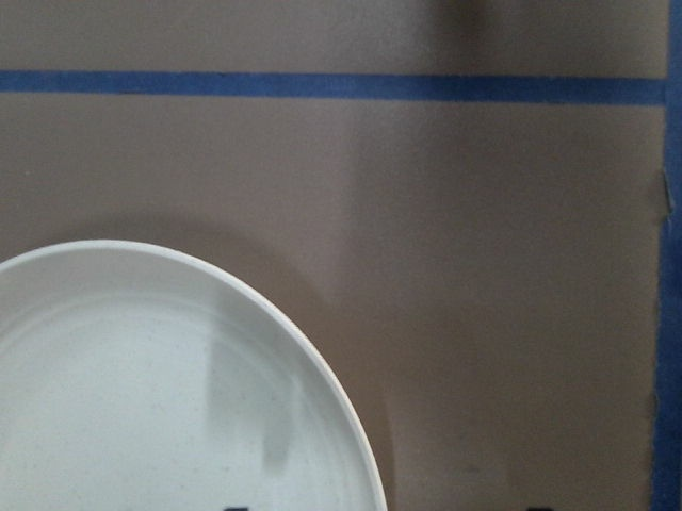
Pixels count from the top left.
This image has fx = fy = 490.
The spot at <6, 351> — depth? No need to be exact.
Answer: I'd estimate 7 inches.
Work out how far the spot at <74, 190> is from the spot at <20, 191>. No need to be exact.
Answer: Roughly 1 inch in a straight line.
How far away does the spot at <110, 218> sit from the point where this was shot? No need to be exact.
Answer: 8 inches, roughly.
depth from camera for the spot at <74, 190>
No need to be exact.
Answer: Approximately 8 inches.
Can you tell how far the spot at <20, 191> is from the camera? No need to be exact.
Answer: 8 inches from the camera.
